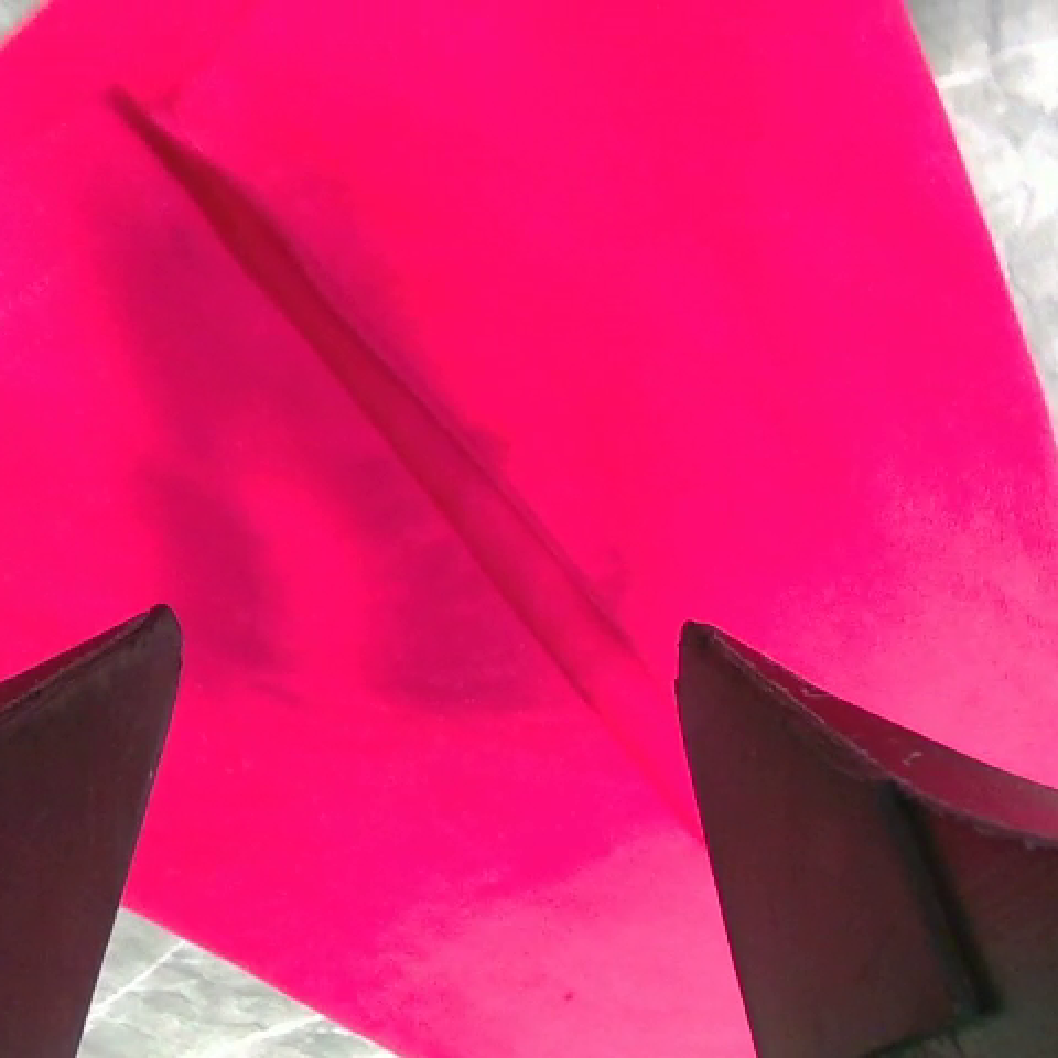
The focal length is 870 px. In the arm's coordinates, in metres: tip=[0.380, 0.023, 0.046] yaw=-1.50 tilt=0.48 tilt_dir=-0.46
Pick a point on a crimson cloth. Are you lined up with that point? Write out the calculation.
Crimson cloth: pixel (635, 347)
Going straight down, the gripper lands at: (394, 554)
Offset right in the picture ~ 0.047 m
Offset up in the picture ~ 0.041 m
Picture right, in the arm's axes = (cos(yaw), sin(yaw)) = (cos(-1.50), sin(-1.50)) = (0.071, -0.997)
Picture up, in the arm's axes = (-sin(yaw), cos(yaw)) = (0.997, 0.071)
Move = offset right * picture right + offset up * picture up = 0.047 * (0.071, -0.997) + 0.041 * (0.997, 0.071) = (0.044, -0.044) m
New position = tip + move = (0.380, 0.023) + (0.044, -0.044) = (0.424, -0.021) m
Length of the move = sqrt(0.044**2 + (-0.044)**2) = 0.062 m
Lined up (within 0.02 m)? 0.062 >= 0.02, so no
